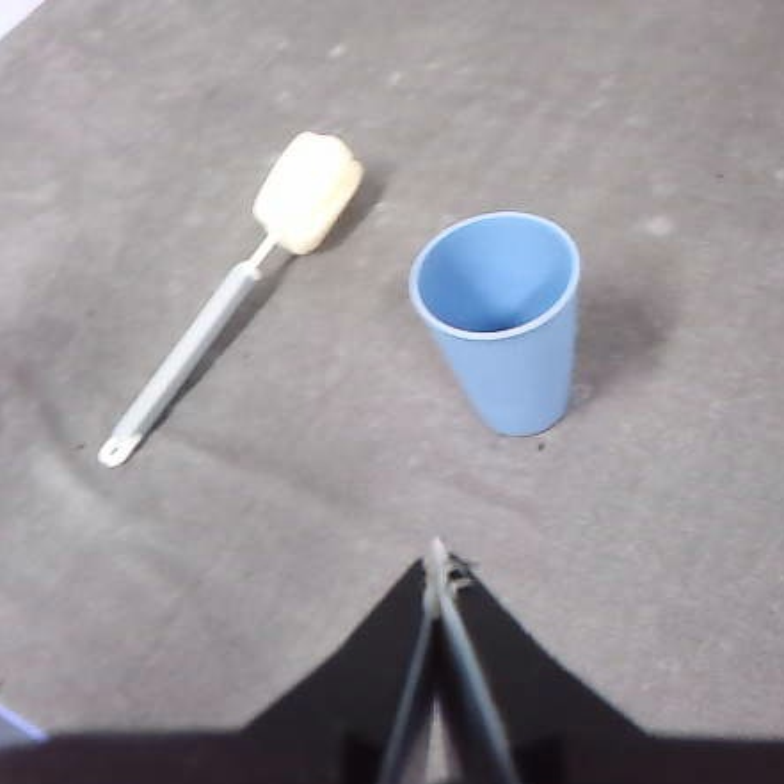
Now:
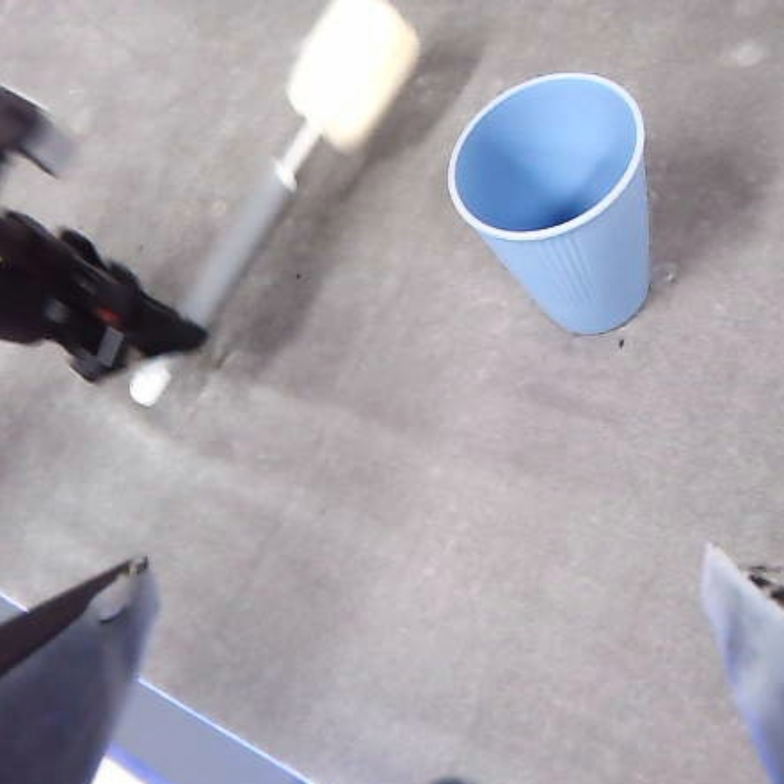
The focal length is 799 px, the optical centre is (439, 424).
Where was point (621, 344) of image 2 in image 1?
[540, 447]
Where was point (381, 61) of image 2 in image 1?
[349, 182]
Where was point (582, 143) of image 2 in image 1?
[524, 271]
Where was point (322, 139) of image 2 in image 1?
[285, 240]
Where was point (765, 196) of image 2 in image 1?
[668, 339]
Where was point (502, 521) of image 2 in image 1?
hidden
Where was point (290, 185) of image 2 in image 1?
[251, 275]
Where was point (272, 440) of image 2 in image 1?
[203, 503]
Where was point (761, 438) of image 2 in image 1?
[656, 539]
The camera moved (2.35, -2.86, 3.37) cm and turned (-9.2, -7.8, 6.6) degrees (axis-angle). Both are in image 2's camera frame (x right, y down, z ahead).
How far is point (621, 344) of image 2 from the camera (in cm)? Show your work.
Match in image 1: (540, 447)
Lens distortion: small
With the camera's turn undone = (540, 447) rotated by (9.2, 7.8, -6.6) degrees = (649, 298)
Parallax in y = 298 - 344 = -46 px
Pixels from centre = 298 - 424 = -126 px
Depth = (focal length × move down - pixels from centre × move ahead) / parallax = (799 × (-2.86) - (-126) × 3.37) / (-46) = (-2285.14 - (-424.62)) / (-46) = -1860.52 / (-46) = 40.4 cm
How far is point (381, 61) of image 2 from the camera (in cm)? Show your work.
Match in image 1: (349, 182)
Lens distortion: small
With the camera's turn undone = (349, 182) rotated by (9.2, 7.8, -6.6) degrees = (420, 43)
Parallax in x = 420 - 381 = 39 px
Pixels from centre = 420 - 439 = -19 px
Depth = (focal length × move right - pixels from centre × move ahead) / parallax = (799 × 2.35 - (-19) × 3.37) / 39 = (1877.65 - (-64.03)) / 39 = 1941.68 / 39 = 49.8 cm
